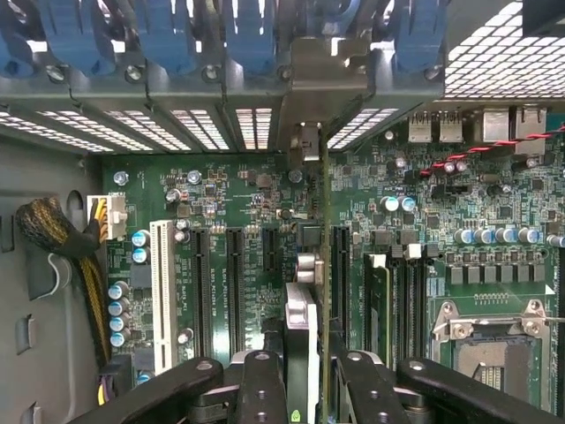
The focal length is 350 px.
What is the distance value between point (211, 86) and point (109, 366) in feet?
0.55

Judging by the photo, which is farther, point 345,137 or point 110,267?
point 110,267

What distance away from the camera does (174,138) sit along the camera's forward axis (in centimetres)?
15.3

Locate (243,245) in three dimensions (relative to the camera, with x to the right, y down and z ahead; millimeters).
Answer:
(-22, 17, 203)

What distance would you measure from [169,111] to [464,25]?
9.0 centimetres

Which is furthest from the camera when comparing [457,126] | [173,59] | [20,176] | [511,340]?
[511,340]

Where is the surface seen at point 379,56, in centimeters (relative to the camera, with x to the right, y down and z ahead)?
(2.7, -4.4, 9.4)

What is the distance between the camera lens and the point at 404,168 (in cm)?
20.7

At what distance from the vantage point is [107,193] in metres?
0.20

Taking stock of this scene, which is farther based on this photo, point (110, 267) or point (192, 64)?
point (110, 267)

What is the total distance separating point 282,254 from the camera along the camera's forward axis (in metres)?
0.20

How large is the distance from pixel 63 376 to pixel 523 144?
26.1 centimetres

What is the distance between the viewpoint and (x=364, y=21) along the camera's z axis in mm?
88

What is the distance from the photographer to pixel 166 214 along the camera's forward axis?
20.1cm

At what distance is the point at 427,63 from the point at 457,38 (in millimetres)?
28

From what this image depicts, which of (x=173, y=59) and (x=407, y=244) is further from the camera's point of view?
(x=407, y=244)

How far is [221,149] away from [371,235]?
100 mm

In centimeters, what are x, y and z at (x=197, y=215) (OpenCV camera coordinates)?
(-4.9, 0.0, 20.2)

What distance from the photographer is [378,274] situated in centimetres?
19.0

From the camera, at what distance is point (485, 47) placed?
0.11 m

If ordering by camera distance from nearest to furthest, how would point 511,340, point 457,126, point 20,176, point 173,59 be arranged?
point 173,59, point 20,176, point 457,126, point 511,340

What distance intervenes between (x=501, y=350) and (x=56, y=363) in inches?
9.76

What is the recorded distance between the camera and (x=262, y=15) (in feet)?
0.26
